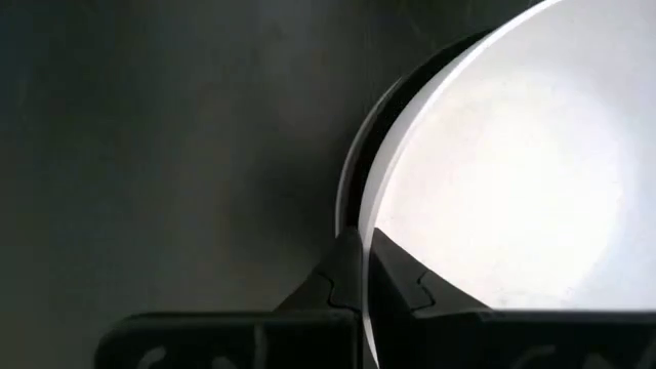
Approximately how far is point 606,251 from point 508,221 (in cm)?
5.0

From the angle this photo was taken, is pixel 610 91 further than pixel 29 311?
No

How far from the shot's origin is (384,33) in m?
0.203

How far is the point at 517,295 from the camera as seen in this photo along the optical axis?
145 millimetres

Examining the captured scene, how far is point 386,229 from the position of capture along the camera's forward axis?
0.123 metres

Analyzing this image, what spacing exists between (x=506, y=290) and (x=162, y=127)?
0.656ft

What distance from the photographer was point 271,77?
198 millimetres

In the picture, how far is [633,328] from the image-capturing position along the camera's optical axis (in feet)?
0.113

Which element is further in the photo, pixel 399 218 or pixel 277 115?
pixel 277 115

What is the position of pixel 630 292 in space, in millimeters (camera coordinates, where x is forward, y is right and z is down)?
(144, 132, 46)

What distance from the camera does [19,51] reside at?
0.182 metres

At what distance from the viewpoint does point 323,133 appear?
20.2 cm

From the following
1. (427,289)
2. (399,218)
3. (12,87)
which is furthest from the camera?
(12,87)

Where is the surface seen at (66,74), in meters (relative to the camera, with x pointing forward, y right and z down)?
(0.185, -0.150, -0.064)

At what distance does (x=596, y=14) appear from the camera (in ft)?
0.357

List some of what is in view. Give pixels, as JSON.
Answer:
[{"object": "black bowl", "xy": [371, 154]}]

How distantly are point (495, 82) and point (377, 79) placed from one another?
0.092m

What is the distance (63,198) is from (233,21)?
143 millimetres
